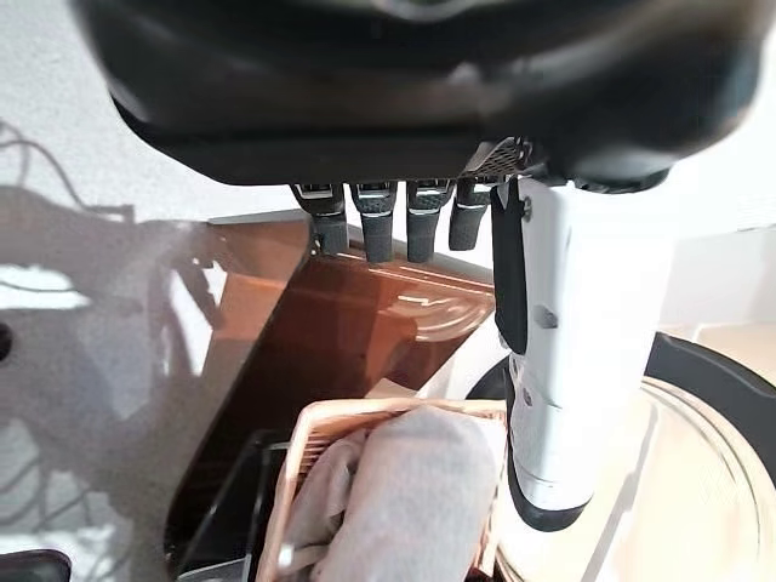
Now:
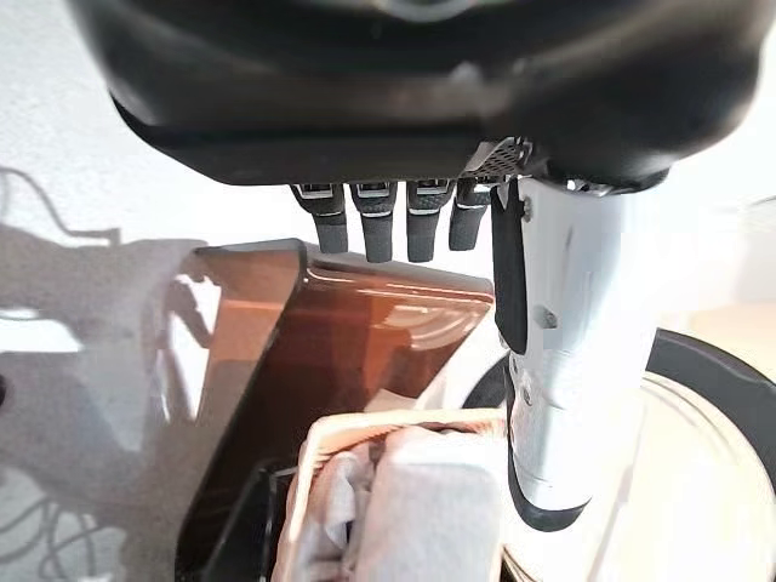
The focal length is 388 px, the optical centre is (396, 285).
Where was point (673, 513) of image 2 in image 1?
[673, 528]
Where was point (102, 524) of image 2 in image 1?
[98, 485]
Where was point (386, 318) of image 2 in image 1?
[393, 304]
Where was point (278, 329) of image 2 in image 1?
[280, 308]
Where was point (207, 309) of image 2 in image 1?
[213, 280]
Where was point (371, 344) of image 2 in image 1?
[376, 331]
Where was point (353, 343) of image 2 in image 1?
[357, 326]
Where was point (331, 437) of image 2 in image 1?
[325, 421]
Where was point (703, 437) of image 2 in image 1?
[713, 452]
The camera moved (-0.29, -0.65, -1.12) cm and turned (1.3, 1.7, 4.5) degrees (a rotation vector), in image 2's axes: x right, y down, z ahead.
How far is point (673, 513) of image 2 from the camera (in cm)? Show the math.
In image 1: (673, 528)
Lens distortion: small
Corrected for the turn = (673, 528) rotated by (-1.3, -1.7, -4.5) degrees = (678, 513)
Parallax in x = 678 - 673 = 5 px, too small to triangulate
Depth ~ 38.9 cm
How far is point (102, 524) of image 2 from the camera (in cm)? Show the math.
In image 1: (98, 485)
Lens distortion: small
Corrected for the turn = (98, 485) rotated by (-1.3, -1.7, -4.5) degrees = (93, 525)
Parallax in x = 93 - 102 = -9 px, too small to triangulate
Depth ~ 45.7 cm
